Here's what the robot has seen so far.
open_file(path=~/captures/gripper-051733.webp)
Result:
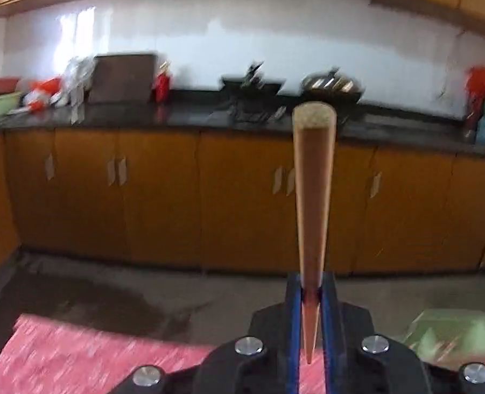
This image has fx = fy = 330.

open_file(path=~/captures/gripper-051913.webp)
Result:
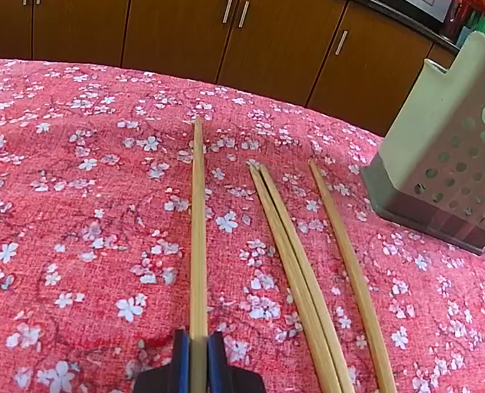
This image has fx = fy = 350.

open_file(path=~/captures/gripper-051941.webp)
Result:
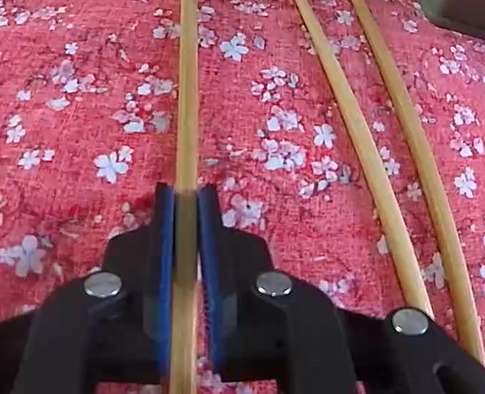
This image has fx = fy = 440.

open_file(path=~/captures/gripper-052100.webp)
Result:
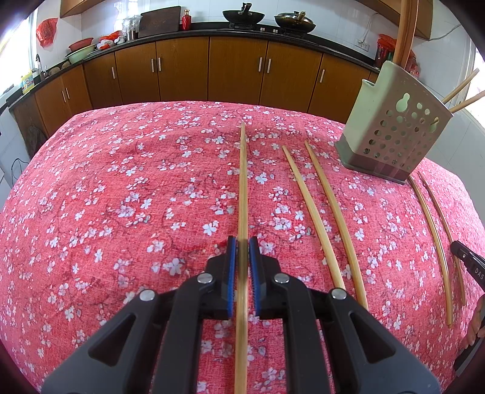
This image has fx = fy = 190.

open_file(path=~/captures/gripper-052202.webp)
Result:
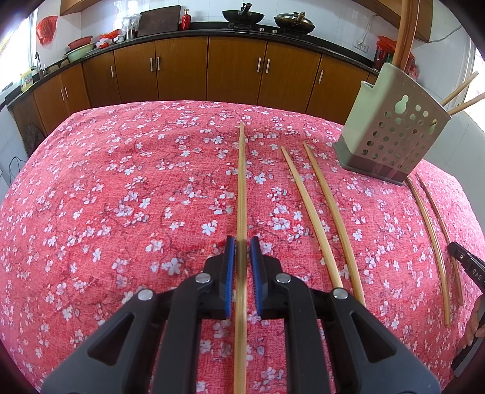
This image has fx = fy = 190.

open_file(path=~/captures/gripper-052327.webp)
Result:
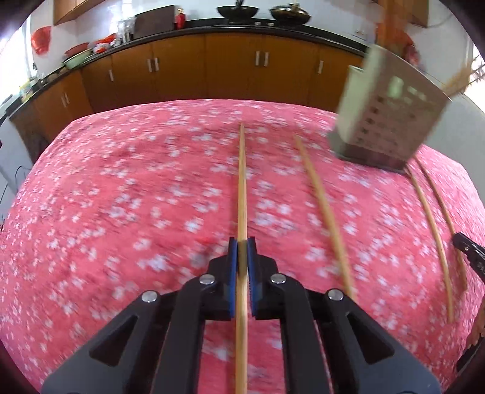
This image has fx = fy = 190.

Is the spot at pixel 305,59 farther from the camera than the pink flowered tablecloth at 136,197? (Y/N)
Y
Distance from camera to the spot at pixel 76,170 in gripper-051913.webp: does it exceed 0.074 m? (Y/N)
Y
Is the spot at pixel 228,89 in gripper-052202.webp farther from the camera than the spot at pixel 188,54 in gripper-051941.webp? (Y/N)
Y
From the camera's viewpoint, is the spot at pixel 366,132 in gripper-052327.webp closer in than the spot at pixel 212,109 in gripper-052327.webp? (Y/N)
Y
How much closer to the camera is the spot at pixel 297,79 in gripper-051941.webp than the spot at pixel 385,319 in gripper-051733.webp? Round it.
1.2 m
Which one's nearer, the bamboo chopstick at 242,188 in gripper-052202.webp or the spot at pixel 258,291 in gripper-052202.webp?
the spot at pixel 258,291 in gripper-052202.webp
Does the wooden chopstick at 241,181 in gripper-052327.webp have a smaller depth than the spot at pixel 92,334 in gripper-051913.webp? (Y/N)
N
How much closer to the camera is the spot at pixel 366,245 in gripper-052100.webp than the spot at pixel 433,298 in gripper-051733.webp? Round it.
1.3 m
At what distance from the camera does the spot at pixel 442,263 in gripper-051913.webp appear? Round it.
0.2 m
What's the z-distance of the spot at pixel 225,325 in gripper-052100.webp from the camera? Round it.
0.1 m
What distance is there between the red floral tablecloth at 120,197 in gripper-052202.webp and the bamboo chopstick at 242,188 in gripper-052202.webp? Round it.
0.1 m
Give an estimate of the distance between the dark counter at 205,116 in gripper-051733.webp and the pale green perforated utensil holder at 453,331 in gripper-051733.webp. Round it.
1.4 m
